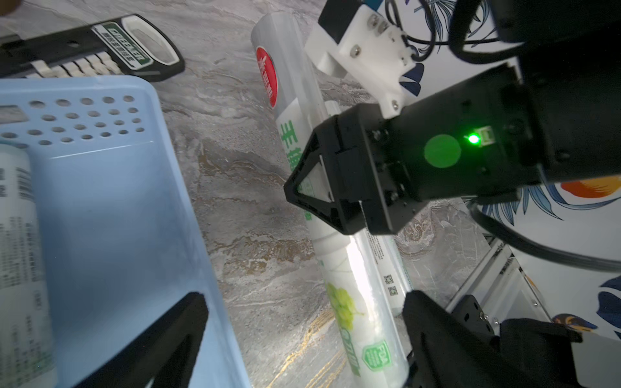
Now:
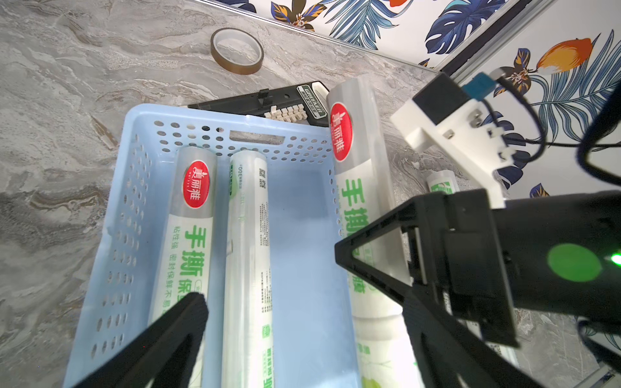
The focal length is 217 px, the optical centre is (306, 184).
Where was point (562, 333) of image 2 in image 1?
[459, 231]
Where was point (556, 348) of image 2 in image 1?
[456, 248]
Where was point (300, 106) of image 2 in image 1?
[102, 55]
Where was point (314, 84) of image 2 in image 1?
[128, 20]
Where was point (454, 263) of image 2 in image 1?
moved
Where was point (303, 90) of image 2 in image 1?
[105, 30]
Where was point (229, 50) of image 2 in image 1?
out of view
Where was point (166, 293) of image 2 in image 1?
out of view
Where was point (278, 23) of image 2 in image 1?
out of view
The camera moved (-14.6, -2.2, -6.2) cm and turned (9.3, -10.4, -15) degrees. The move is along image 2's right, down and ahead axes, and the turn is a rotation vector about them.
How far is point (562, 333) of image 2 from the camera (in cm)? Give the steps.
In image 1: (459, 231)
Lens distortion: small, but non-square pixels can throw off triangulation
Estimated depth ≈ 41.6 cm
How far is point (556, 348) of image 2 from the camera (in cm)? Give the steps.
In image 1: (456, 248)
Lens distortion: small, but non-square pixels can throw off triangulation
Estimated depth ≈ 39.4 cm
